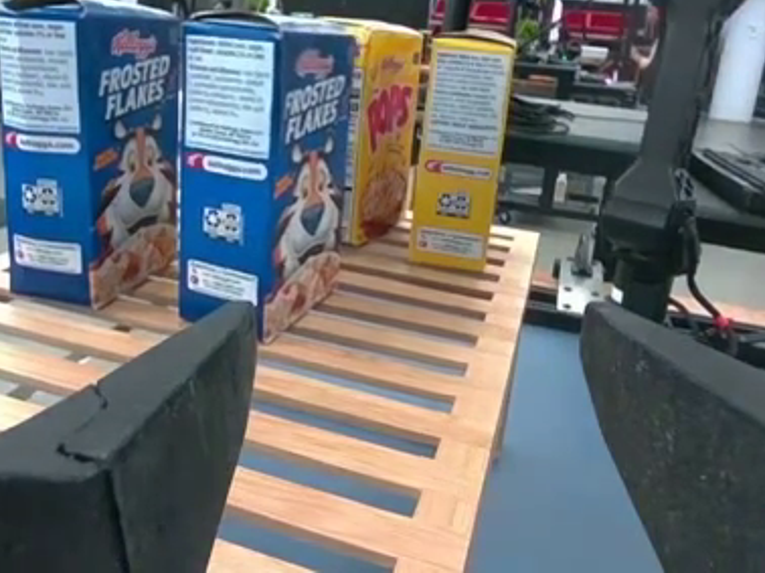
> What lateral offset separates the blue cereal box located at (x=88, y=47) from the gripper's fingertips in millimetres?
left: 114 millimetres
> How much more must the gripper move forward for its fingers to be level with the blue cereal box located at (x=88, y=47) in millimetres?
approximately 156 millimetres
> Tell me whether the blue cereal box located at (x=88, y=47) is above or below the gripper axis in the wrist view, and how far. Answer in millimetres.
up: 31 millimetres
